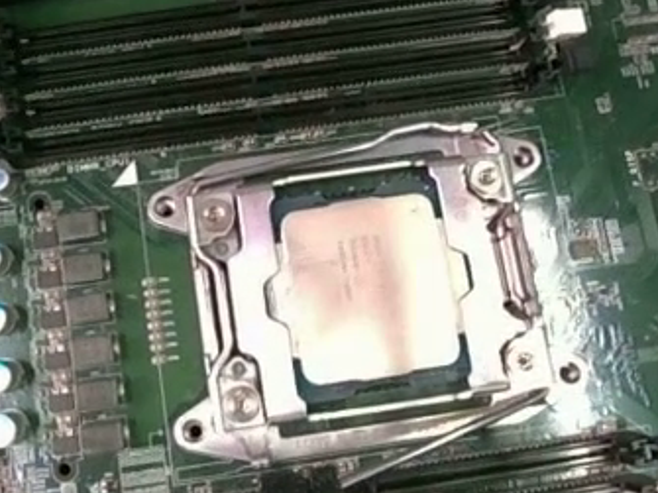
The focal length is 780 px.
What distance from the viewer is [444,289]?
194mm

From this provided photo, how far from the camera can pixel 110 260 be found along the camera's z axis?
19.4cm

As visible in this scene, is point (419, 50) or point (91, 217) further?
point (419, 50)

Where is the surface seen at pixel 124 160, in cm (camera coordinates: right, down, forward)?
(-5.3, -2.2, 19.8)

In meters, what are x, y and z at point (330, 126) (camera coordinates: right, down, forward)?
(0.000, -0.032, 0.205)

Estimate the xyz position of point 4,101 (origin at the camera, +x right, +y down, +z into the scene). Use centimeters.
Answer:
(-8.0, -3.6, 18.4)

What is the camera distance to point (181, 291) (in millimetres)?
195

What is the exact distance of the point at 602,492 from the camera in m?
0.195

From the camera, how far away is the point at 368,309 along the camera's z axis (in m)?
0.191

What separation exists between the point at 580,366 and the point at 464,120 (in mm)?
69

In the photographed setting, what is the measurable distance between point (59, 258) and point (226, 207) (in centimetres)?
4.4

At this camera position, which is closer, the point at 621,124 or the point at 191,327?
the point at 191,327

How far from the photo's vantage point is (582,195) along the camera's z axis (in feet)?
0.688

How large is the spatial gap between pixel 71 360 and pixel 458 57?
0.126m

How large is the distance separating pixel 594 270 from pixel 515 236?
0.078 feet

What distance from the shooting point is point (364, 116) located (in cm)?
20.5

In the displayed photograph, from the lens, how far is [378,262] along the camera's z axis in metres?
0.193

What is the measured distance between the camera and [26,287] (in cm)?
19.1

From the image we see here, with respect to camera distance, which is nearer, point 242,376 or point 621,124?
point 242,376

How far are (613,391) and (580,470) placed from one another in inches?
0.85

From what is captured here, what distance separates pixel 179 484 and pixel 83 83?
0.343ft
